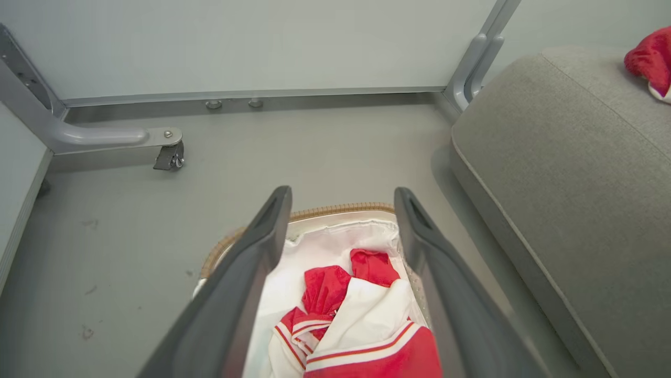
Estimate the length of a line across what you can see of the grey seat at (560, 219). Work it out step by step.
Actual size ≈ 47.8 cm
Edge pixels: (560, 47), (560, 337)
Apparent size = 337 − 47 = 290 px
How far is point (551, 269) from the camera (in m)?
0.38
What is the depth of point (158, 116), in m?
0.59
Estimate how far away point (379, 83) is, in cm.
67.3
